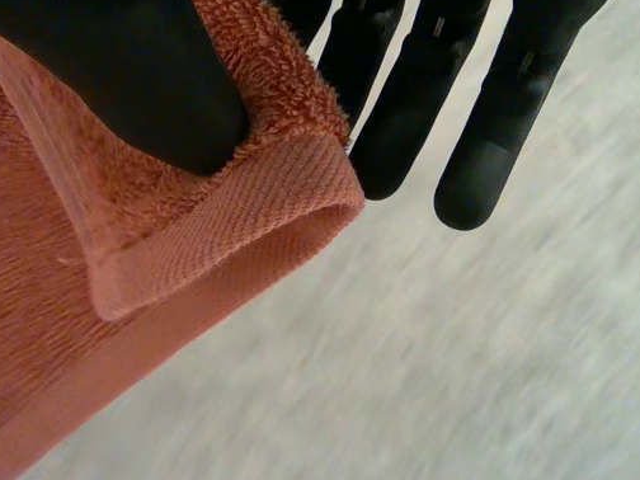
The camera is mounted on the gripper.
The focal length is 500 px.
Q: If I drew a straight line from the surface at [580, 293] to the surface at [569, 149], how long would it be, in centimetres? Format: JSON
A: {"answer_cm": 13.5}
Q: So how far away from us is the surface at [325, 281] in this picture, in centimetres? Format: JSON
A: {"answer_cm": 46.7}
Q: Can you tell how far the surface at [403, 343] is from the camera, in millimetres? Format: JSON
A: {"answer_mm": 472}
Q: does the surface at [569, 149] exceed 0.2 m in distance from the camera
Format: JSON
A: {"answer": true}
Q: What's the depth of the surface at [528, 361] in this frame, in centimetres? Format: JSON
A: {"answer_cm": 47.0}
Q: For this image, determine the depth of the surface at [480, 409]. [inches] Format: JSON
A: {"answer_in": 18.6}
